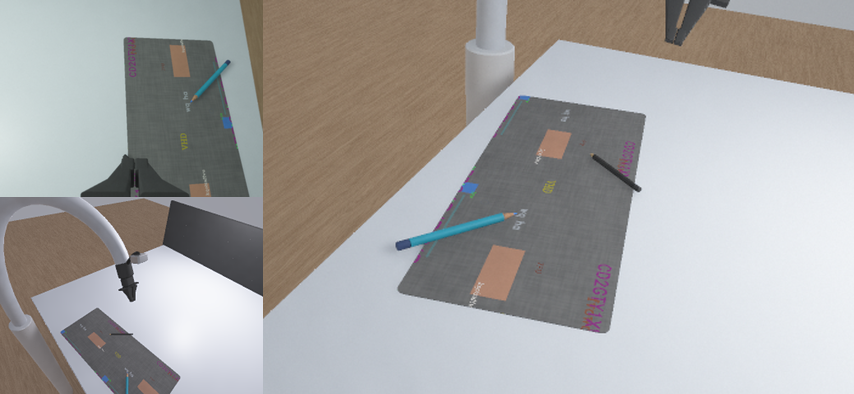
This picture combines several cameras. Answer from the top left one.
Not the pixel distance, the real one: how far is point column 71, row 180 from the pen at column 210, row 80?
31.9 centimeters.

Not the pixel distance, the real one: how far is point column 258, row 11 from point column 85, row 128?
220.0 centimeters.

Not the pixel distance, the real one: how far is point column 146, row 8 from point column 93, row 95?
25.1 centimeters.

